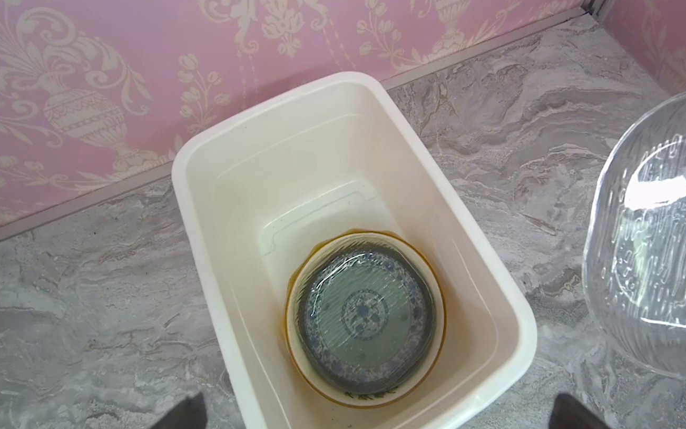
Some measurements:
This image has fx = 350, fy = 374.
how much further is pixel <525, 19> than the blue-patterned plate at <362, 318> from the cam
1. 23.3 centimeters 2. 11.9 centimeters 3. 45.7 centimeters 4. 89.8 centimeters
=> 1.
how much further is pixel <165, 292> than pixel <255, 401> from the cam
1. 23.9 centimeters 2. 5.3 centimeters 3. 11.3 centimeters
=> 1.
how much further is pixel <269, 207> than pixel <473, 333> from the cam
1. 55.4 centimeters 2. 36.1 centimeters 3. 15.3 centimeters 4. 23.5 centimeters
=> 3.
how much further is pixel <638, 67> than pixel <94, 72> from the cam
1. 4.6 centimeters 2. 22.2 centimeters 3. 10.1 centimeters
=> 3.
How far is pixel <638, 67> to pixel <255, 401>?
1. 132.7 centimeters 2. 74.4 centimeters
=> 2.
